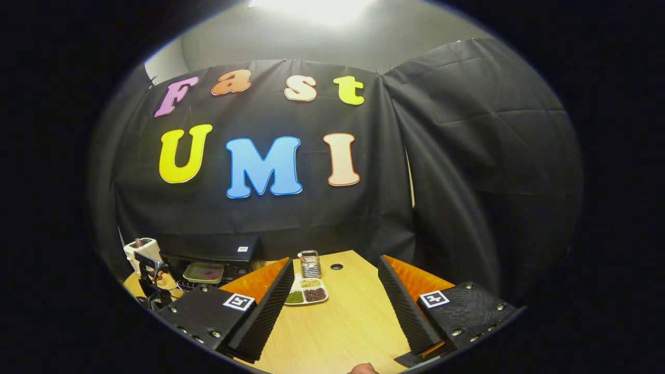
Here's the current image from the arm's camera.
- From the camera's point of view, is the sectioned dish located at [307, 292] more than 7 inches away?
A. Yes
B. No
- A
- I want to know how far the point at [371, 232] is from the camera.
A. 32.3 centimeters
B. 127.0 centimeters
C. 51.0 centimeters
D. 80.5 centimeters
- D
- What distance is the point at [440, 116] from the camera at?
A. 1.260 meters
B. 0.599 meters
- B
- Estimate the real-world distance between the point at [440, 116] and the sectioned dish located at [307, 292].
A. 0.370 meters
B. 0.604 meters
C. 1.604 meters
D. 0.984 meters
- D
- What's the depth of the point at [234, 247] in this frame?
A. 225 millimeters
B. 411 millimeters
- B
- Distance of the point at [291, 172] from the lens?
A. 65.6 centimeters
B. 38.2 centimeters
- A
